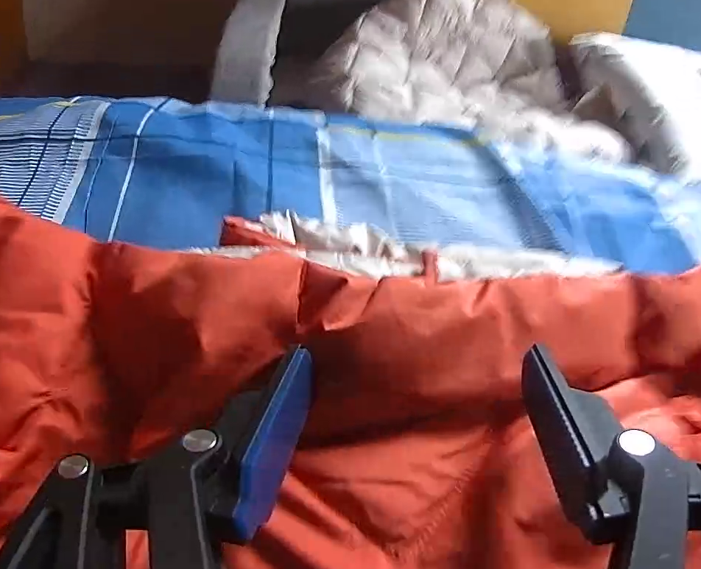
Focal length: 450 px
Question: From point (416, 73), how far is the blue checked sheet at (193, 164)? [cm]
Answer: Around 46.1 cm.

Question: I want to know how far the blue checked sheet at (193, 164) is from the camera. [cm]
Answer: Around 27.9 cm.

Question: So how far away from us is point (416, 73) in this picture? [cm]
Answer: Around 62.1 cm.

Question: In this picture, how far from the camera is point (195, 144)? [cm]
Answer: Around 29.0 cm.

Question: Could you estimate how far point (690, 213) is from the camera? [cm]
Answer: Around 35.1 cm.

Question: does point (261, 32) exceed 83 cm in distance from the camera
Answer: No.

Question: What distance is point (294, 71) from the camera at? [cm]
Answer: Around 64.5 cm.

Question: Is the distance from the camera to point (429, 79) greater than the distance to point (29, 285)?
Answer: Yes.

